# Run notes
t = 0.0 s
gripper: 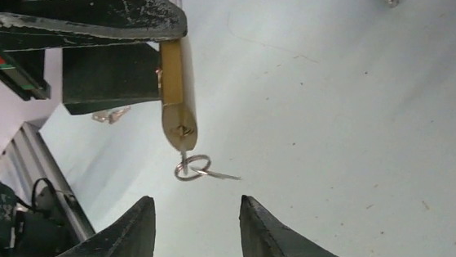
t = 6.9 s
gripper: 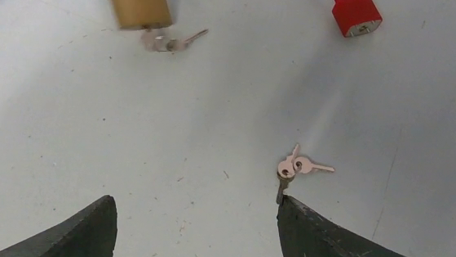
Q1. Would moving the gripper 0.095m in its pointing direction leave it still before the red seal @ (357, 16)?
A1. yep

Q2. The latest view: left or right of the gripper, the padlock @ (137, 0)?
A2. left

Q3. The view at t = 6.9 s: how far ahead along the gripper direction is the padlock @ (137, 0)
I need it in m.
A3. 0.200m

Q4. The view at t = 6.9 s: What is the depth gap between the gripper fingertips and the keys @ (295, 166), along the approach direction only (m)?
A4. 0.093m

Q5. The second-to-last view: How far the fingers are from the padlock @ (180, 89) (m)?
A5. 0.049m

